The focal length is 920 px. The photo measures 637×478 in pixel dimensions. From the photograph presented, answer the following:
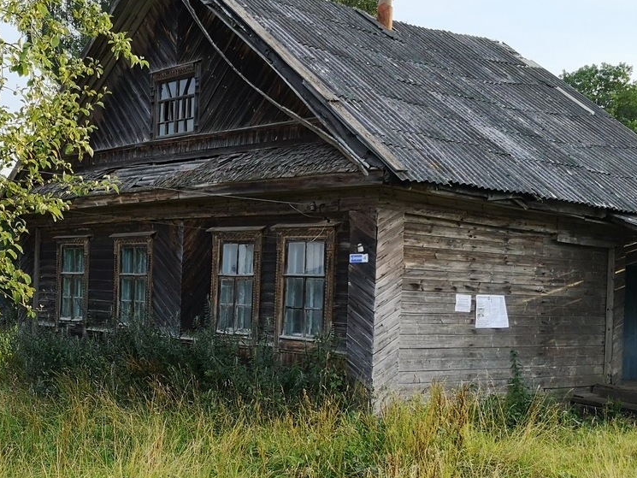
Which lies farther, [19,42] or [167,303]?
[167,303]

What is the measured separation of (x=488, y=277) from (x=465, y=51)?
6505 mm

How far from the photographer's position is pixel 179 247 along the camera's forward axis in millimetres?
12789

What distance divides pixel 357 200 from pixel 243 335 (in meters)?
2.40

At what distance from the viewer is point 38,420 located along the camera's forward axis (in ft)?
30.5

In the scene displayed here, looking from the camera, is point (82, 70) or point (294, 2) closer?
point (82, 70)

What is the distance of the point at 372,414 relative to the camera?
32.8 ft

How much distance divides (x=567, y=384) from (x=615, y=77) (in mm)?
30248

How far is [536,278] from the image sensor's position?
40.6ft

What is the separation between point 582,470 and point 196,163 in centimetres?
700

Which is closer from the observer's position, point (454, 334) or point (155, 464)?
point (155, 464)

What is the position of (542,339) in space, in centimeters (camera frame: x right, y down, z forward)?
(289, 132, 1246)

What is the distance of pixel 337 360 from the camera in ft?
34.6

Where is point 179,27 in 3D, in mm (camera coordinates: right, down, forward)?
(-2098, -3185, 13929)

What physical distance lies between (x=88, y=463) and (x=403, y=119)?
19.0 feet

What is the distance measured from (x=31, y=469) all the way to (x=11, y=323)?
9167mm

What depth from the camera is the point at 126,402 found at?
10.8 meters

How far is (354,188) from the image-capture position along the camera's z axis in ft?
35.2

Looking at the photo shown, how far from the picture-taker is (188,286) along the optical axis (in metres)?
12.7

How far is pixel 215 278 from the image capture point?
12.3 metres

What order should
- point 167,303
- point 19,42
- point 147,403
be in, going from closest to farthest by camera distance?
point 19,42 < point 147,403 < point 167,303

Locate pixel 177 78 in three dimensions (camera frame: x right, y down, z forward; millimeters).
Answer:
(-2149, -2442, 13987)

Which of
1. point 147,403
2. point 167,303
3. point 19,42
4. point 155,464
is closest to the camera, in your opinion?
point 19,42
